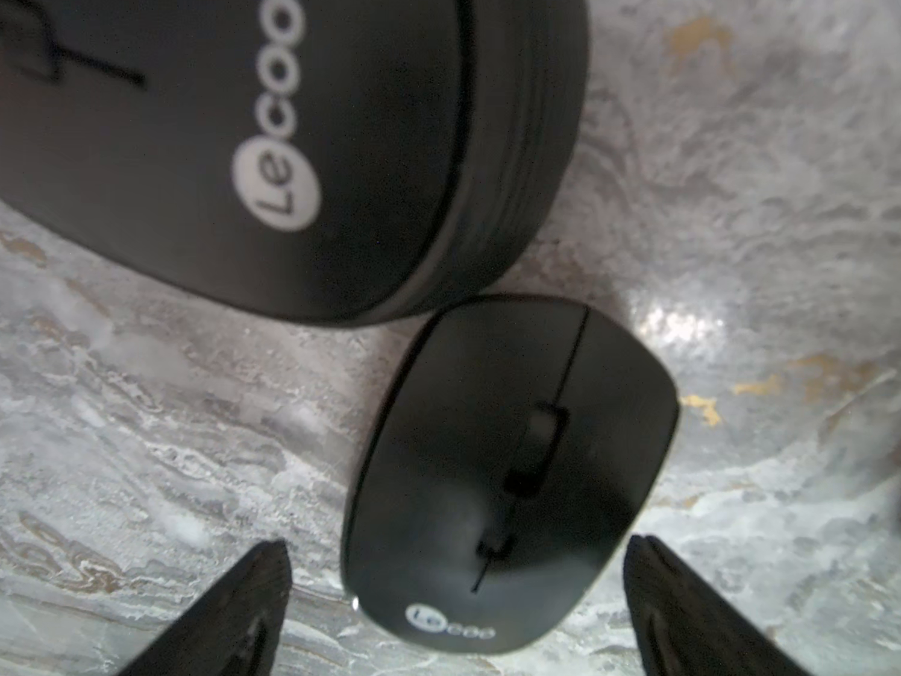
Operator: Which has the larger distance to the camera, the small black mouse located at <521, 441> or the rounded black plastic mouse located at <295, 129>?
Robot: The small black mouse.
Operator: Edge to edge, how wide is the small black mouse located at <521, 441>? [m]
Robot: 0.053 m.
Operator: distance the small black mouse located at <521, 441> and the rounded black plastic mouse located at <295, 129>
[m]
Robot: 0.056 m.
